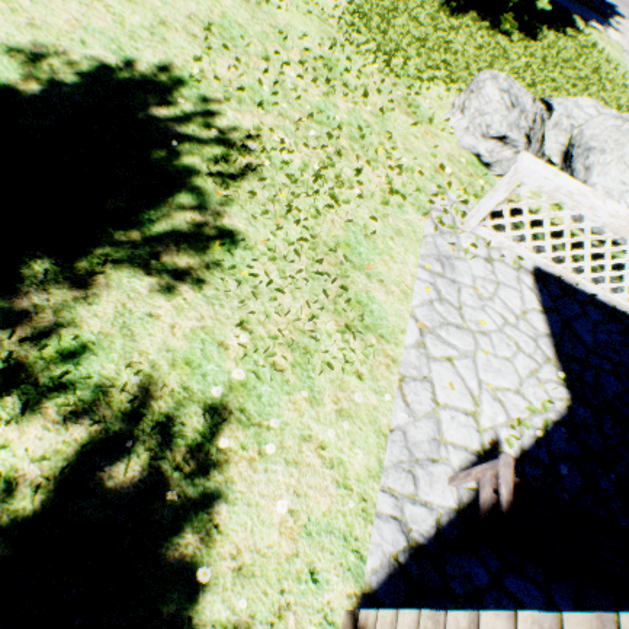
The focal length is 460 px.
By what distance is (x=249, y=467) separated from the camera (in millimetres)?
3445

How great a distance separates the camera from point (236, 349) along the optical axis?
3.86 metres

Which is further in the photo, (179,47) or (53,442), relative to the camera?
(179,47)

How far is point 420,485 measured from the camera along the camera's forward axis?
3.89m

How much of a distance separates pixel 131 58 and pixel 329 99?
2.51 metres

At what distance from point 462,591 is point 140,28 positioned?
6.67 metres

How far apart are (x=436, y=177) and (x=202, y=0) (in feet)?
13.4

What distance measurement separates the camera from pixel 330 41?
700cm

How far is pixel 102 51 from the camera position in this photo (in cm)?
502

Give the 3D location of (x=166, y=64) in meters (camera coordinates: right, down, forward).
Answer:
(-1.73, -2.93, 5.31)

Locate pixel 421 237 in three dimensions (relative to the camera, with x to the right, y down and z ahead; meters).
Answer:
(1.28, -0.92, 5.47)

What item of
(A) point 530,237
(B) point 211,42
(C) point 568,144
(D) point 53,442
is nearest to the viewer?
(D) point 53,442

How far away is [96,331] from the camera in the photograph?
3.50 m

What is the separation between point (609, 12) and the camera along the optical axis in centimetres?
1438

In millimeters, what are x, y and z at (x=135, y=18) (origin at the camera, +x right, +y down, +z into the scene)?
(-2188, -3641, 5523)

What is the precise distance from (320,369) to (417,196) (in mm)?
2934

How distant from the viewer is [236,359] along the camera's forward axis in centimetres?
379

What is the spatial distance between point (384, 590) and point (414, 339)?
2180 millimetres

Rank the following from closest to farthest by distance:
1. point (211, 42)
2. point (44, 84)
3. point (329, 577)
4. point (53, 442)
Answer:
point (53, 442) → point (329, 577) → point (44, 84) → point (211, 42)

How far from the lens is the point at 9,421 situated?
3.00 meters

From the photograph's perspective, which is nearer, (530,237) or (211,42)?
(211,42)

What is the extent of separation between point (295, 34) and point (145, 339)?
546cm

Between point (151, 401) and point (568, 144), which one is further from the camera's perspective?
point (568, 144)
